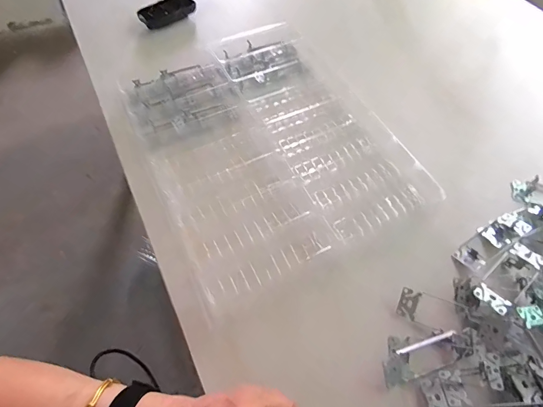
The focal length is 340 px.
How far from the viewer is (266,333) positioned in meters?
0.400

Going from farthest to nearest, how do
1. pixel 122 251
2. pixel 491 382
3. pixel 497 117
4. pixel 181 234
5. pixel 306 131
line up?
pixel 122 251 > pixel 497 117 > pixel 306 131 > pixel 181 234 > pixel 491 382

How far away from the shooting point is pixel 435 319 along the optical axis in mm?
385

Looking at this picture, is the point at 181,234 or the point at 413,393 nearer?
the point at 413,393

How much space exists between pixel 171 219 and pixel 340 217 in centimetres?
22.5

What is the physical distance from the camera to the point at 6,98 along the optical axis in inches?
62.78

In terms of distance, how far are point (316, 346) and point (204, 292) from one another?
144 millimetres

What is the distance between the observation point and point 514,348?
1.194 ft

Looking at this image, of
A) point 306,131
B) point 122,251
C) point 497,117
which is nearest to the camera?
point 306,131

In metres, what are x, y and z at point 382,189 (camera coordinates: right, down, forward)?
(0.152, -0.020, 0.468)

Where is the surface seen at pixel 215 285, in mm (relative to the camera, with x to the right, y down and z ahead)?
(-68, 99, 409)

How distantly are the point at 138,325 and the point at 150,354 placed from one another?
0.102 metres

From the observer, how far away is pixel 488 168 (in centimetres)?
54.6

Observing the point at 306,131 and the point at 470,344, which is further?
the point at 306,131

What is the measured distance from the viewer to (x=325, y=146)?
1.659ft

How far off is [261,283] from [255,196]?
121mm

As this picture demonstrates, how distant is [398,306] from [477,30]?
66.4cm

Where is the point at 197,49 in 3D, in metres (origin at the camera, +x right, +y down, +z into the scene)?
(-0.142, -0.294, 0.632)

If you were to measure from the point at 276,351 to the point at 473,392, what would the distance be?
200mm

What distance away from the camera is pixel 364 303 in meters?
0.402

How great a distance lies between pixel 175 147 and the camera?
49.5 centimetres

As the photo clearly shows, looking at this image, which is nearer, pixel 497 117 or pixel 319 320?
pixel 319 320

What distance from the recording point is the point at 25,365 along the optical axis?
31.4 centimetres
